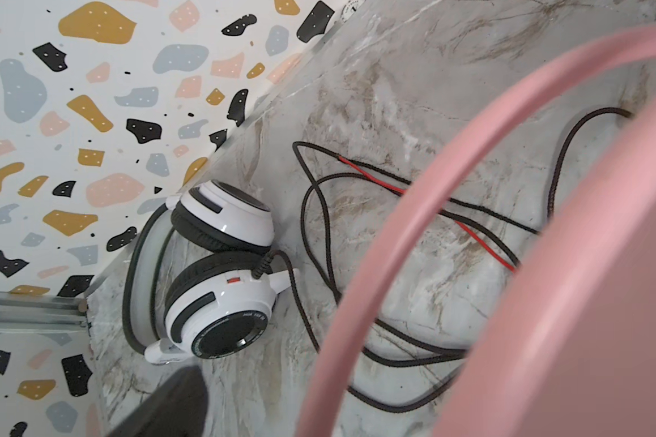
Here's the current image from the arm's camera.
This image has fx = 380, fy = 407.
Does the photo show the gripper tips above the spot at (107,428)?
yes
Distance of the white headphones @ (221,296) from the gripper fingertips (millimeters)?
264
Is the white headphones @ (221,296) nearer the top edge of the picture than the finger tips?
yes
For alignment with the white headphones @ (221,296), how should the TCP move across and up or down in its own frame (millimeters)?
left by 123, down by 144
